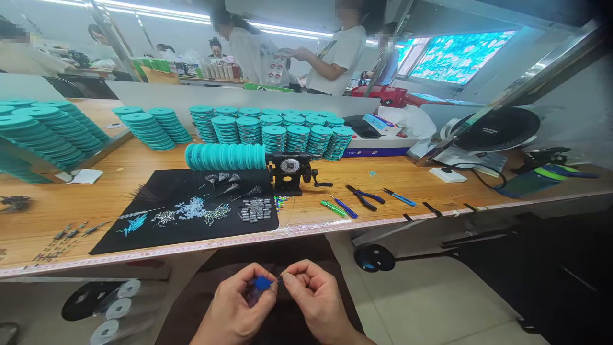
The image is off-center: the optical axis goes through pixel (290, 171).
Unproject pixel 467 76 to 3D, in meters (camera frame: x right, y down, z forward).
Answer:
(1.943, -1.381, 1.654)

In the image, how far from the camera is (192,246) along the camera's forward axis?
1.037 feet

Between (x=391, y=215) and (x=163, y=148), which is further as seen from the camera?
(x=163, y=148)

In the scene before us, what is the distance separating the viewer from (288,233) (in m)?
0.357

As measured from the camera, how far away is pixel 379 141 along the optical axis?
62.7 cm

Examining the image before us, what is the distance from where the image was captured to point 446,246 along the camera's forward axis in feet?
3.866

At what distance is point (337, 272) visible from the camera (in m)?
0.458

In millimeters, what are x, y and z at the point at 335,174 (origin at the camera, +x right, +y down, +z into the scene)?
(162, 20, 565)

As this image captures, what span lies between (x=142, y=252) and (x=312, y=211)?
1.249 feet

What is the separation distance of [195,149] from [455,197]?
2.727 feet

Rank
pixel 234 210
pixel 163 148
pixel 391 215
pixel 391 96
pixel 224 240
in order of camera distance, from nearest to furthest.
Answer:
pixel 224 240 → pixel 234 210 → pixel 391 215 → pixel 163 148 → pixel 391 96

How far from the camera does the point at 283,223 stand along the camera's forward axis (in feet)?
1.231

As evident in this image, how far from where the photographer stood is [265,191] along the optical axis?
1.468 feet

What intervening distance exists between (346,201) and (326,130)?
327mm

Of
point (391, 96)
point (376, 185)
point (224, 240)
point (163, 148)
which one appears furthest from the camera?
point (391, 96)

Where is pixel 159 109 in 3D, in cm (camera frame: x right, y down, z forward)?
(-47.4, -28.6, 53.5)

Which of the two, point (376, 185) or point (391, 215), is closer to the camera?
point (391, 215)

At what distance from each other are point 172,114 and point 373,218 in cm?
80.6

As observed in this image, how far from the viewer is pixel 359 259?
0.978 metres

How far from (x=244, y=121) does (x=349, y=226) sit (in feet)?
1.771

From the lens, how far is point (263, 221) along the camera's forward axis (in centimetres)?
36.8

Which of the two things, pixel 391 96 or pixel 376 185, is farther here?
pixel 391 96

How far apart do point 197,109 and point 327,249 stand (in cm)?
80.0
